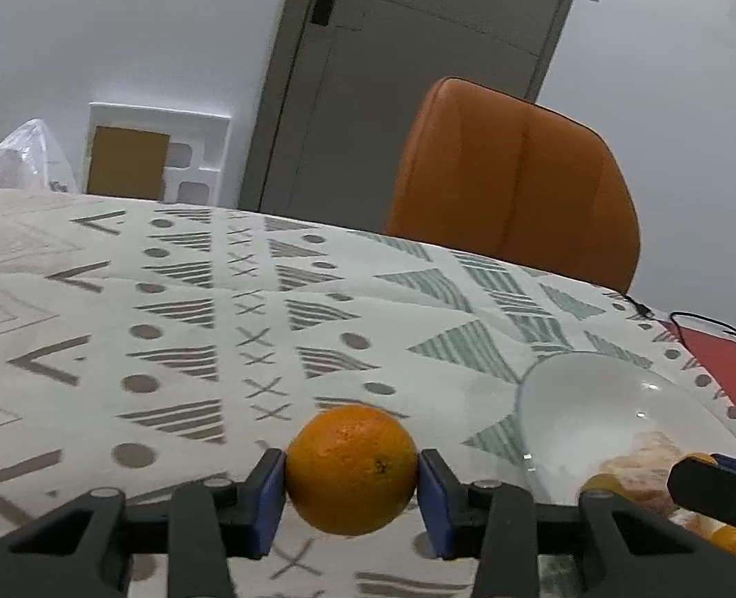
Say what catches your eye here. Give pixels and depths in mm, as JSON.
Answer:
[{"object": "orange", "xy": [353, 470], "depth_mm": 120}, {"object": "patterned cloth", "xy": [97, 320], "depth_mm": 266}]

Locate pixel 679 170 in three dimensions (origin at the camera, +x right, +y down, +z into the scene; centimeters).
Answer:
(76.2, -32.7, 106.7)

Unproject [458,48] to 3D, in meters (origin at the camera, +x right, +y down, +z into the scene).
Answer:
(0.299, -0.831, 1.542)

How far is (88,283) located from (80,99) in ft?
4.735

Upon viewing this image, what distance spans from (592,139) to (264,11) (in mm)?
1075

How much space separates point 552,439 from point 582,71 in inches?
60.94

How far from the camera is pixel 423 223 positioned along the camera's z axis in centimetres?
66.9

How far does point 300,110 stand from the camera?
156.1 centimetres

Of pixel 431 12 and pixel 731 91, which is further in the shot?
pixel 431 12

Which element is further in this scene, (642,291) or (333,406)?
(642,291)

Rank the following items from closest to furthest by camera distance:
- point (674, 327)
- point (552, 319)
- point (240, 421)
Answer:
point (240, 421) < point (552, 319) < point (674, 327)

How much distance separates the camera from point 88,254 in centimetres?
32.3

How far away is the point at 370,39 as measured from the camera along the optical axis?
4.857ft

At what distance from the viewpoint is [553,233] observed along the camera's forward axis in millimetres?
824

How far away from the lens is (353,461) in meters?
0.120

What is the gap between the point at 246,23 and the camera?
1376mm

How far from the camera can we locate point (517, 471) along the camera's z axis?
0.256 meters

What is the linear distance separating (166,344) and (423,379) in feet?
0.495
